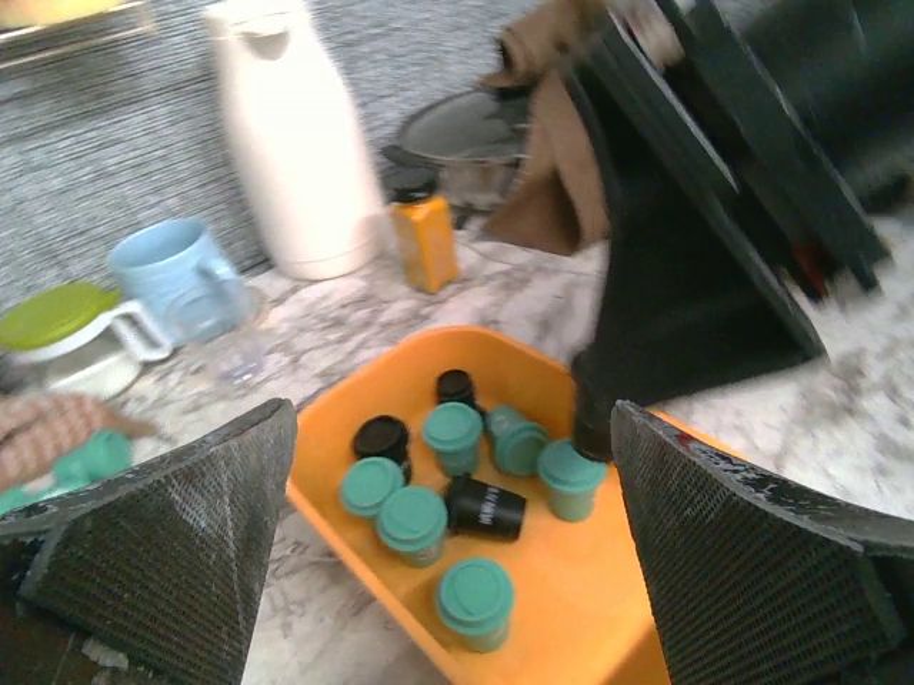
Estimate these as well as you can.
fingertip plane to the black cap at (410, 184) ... 32.2 centimetres.
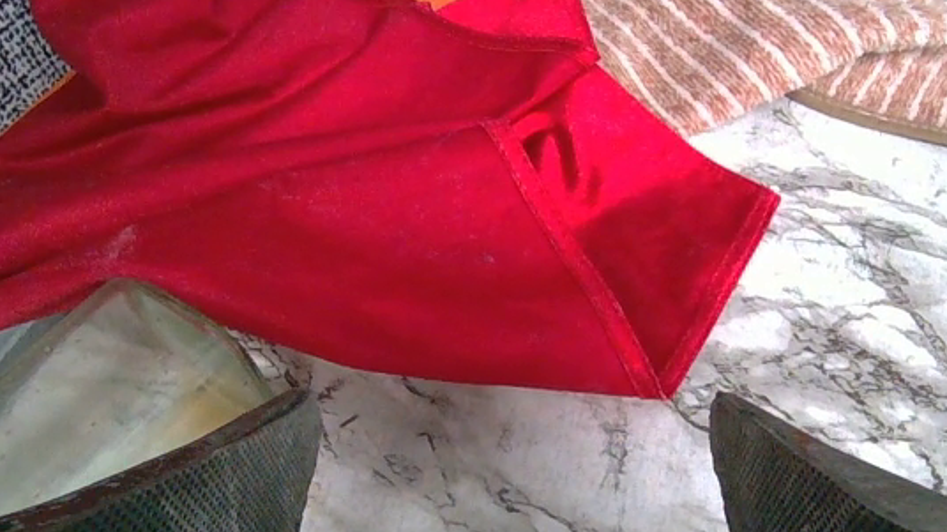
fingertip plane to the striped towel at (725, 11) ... 21.8 centimetres.
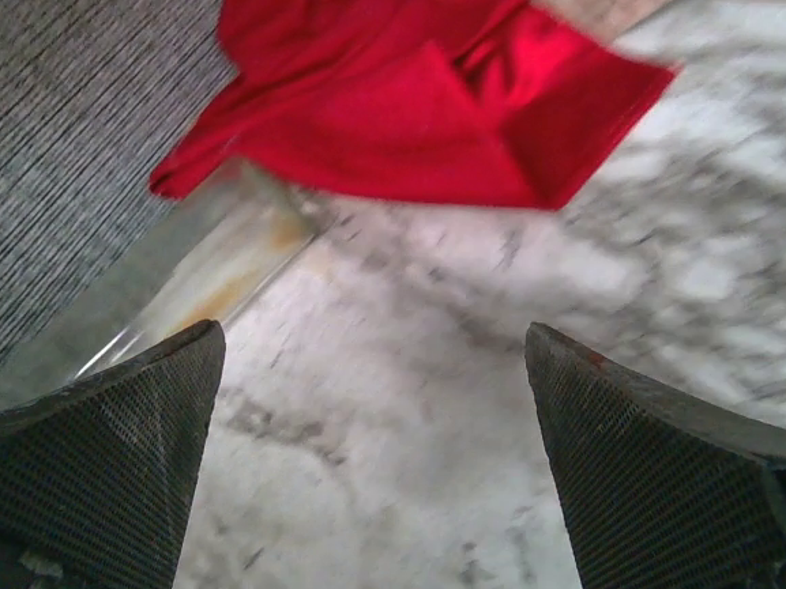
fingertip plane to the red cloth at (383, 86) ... 17.9 centimetres.
